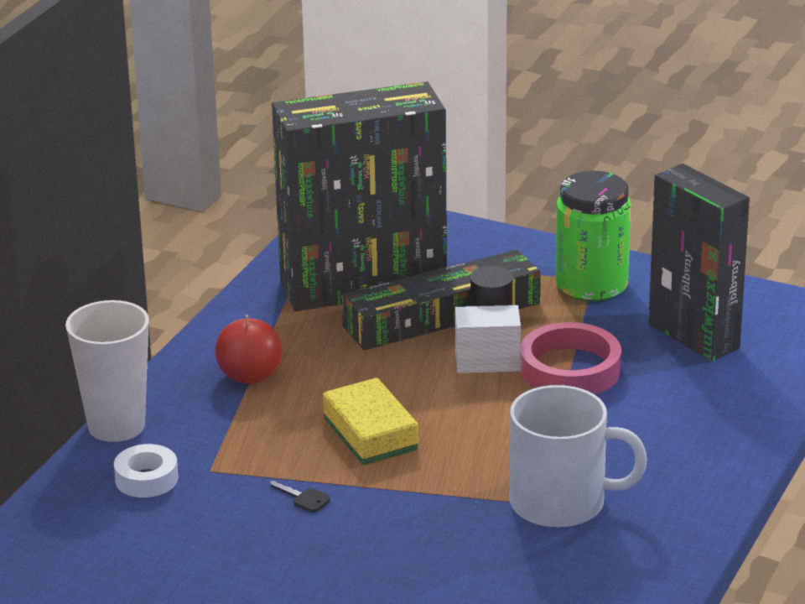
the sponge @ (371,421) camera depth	2.31 m.
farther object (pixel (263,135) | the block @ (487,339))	Pixel (263,135).
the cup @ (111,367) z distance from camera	2.29 m.
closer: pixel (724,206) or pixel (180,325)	Pixel (724,206).
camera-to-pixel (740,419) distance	2.36 m.
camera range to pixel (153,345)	4.10 m.
